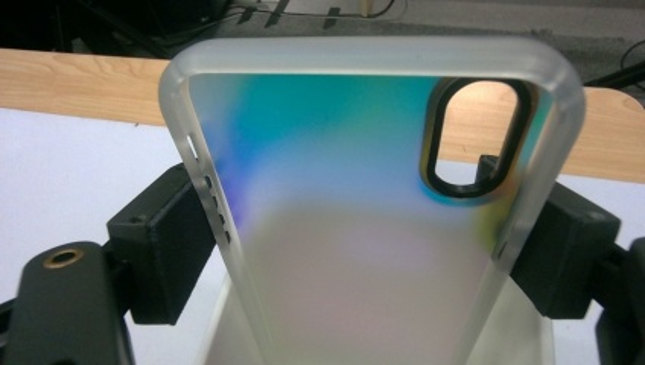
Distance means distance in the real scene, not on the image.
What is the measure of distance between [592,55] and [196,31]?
1.548 meters

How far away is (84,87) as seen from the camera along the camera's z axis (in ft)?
1.166

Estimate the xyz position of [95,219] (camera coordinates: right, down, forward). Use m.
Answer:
(-0.168, 0.028, 0.243)

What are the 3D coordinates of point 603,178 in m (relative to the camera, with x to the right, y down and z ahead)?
(0.198, -0.002, 0.231)

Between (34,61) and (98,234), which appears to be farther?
(34,61)

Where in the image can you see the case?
(365, 228)

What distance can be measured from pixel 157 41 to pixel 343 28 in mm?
780

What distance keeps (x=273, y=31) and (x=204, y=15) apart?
0.296 m

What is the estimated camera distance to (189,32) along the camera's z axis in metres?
1.423

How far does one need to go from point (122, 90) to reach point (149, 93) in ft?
0.110

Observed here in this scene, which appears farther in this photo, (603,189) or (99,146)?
(99,146)

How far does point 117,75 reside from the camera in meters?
0.359

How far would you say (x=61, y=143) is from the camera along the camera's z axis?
288mm

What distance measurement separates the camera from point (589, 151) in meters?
0.242

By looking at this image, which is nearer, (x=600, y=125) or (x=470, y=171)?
(x=470, y=171)

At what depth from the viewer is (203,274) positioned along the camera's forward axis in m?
0.210

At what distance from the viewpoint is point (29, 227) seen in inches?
9.73

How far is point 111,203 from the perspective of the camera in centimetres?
24.8
